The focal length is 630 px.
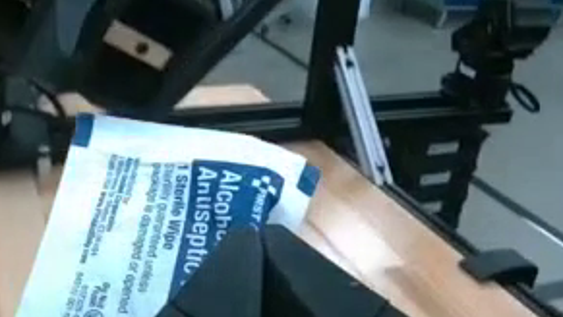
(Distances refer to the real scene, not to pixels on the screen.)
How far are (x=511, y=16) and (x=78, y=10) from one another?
0.65 metres

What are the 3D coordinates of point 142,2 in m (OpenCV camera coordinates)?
(-0.058, -0.065, 0.254)

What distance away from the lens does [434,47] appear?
13.364 feet

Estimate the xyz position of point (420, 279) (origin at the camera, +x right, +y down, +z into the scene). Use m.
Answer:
(0.104, 0.092, 0.497)

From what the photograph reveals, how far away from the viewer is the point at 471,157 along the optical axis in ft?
2.69

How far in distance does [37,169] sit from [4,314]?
0.655 feet

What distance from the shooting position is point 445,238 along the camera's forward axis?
560 mm

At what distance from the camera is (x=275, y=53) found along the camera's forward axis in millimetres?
3473

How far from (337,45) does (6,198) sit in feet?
1.20

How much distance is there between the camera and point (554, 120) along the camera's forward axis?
3352 millimetres

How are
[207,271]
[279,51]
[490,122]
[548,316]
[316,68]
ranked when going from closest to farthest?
[207,271] < [548,316] < [316,68] < [490,122] < [279,51]

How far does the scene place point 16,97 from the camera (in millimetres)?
596

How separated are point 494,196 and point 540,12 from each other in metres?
1.80

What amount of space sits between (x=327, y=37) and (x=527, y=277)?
302 millimetres

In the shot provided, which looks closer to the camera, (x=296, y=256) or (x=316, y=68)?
(x=296, y=256)

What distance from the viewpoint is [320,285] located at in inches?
3.24

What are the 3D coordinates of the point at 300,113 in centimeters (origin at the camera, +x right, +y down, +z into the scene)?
(2.0, -5.2, 71.9)

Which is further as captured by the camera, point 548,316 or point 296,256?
point 548,316

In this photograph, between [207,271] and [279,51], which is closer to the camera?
[207,271]

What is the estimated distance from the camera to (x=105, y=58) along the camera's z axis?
260mm

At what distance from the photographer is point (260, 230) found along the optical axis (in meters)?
0.10

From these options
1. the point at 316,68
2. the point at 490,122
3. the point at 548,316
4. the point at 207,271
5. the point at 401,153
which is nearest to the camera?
the point at 207,271

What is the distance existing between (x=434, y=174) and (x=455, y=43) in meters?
0.17
